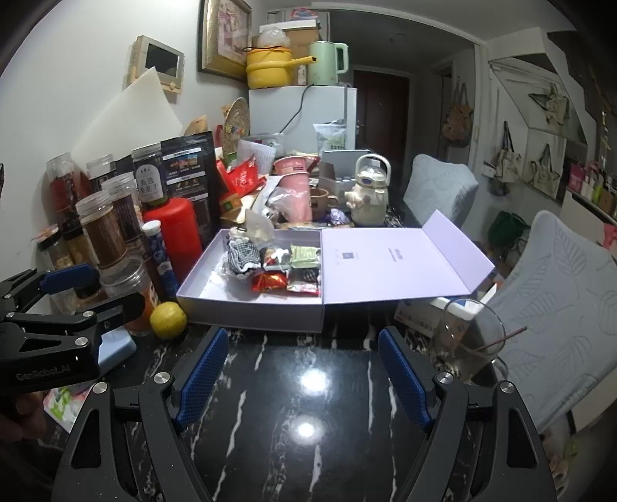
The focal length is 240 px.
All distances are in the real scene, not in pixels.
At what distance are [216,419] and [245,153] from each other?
0.664m

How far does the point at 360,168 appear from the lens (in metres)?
0.598

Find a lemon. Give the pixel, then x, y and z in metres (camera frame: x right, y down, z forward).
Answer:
(168,314), at (-0.195, 0.074, 0.298)

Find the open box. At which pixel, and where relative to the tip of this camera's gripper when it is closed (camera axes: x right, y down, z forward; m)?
(250, 310), offset (-0.075, 0.030, 0.193)

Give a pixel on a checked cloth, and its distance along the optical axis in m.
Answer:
(243, 254), 0.390 m

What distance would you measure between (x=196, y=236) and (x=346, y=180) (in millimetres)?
486

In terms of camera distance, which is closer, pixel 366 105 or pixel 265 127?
pixel 265 127

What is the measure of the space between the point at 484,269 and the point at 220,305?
1.290 feet

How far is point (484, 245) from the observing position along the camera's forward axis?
1789 millimetres

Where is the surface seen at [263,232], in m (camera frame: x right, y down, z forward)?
(-0.078, -0.059, 0.449)

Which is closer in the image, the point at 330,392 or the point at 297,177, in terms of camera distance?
the point at 330,392

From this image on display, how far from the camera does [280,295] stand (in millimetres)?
405

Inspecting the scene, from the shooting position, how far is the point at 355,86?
117.28 inches

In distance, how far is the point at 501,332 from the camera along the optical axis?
0.617ft

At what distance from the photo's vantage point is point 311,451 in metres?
0.197

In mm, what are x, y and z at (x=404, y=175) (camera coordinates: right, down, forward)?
(1709, -1481, 3575)

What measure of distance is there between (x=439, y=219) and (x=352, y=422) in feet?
1.320

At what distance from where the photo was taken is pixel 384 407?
23.8 cm

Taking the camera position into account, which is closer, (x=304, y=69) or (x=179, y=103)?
(x=179, y=103)

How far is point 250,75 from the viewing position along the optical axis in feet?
2.757
